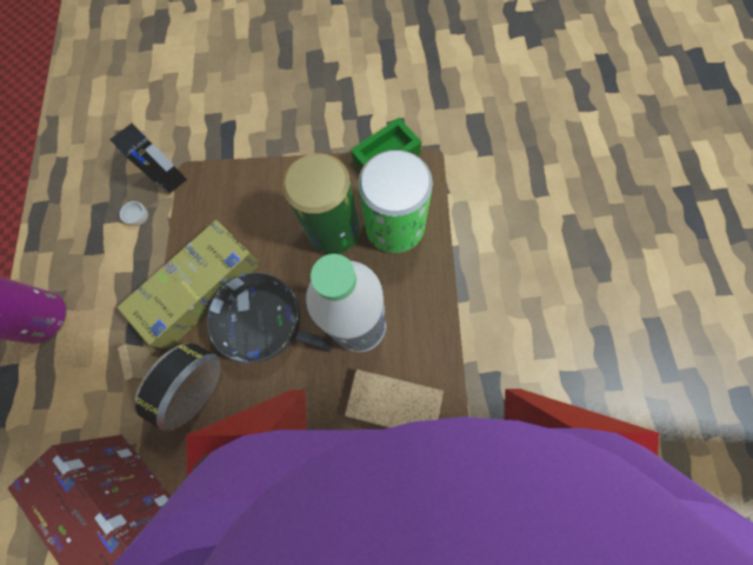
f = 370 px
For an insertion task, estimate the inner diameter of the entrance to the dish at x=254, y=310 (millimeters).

99

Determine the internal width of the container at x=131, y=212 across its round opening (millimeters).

28

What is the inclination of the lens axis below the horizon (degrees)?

73

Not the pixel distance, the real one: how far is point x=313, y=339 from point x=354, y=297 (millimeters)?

130

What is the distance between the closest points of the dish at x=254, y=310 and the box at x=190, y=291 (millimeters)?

6

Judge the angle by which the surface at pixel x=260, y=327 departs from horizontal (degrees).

0

